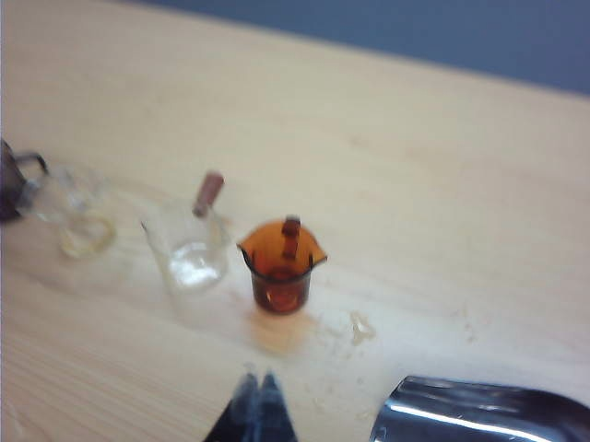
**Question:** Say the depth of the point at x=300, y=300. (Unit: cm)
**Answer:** about 35.6 cm

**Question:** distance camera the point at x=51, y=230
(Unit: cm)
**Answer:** about 40.8 cm

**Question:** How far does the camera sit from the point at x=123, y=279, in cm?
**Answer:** about 37.8 cm

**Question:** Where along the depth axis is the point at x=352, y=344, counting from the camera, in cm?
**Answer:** about 34.8 cm

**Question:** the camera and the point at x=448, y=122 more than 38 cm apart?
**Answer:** yes

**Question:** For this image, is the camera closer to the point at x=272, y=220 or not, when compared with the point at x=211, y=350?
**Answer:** no

